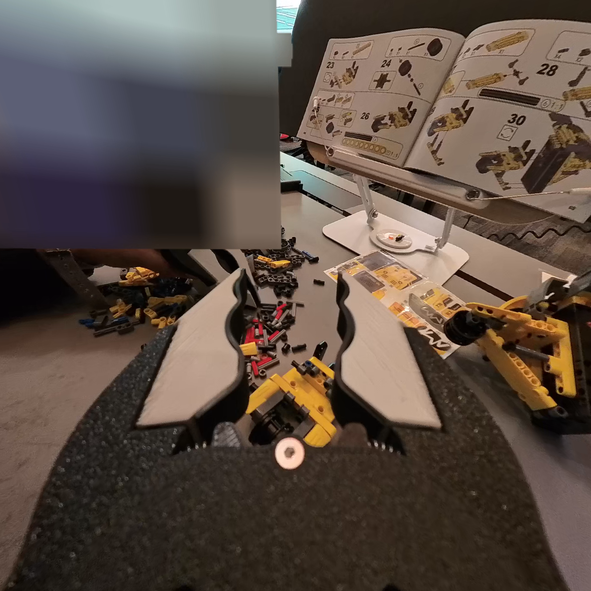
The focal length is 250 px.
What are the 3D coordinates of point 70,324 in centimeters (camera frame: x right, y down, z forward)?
(-25.0, 3.3, 27.4)

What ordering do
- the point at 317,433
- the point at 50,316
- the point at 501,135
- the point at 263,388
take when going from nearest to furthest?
the point at 317,433
the point at 263,388
the point at 501,135
the point at 50,316

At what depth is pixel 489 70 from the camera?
231mm

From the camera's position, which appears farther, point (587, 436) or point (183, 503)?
point (587, 436)

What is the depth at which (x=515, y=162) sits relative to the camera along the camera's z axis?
0.768 feet

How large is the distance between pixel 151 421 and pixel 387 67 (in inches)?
16.12

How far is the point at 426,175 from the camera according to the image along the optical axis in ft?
0.926

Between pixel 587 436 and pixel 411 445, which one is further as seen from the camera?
pixel 587 436

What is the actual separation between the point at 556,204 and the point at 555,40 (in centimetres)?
13.2

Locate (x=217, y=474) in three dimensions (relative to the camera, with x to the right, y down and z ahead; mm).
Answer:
(-15, 35, 49)

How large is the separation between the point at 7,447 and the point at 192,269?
0.629 feet

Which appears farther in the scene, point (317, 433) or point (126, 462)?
point (317, 433)

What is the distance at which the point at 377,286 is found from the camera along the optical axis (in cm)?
35.6

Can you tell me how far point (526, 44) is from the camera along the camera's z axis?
0.215 metres

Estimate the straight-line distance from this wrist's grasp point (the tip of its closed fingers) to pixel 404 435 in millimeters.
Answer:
108

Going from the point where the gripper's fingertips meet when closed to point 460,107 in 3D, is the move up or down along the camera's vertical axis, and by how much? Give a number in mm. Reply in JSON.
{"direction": "up", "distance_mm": 173}

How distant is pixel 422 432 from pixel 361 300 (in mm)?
56

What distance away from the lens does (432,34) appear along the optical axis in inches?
10.33

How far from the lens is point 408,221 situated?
1.721 feet

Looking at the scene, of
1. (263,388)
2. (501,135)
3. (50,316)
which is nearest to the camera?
(263,388)

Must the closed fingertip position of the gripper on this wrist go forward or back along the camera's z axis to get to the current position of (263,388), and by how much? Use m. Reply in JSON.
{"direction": "forward", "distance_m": 0.061}

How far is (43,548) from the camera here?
4.3cm

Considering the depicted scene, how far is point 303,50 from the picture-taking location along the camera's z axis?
1.235 ft

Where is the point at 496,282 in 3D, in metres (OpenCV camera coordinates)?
(0.313, -0.021, 0.386)

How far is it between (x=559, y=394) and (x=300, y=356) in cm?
22.5

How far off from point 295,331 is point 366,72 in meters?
0.337

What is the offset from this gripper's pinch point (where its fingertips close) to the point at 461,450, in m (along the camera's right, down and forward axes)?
(0.038, 0.050, -0.096)
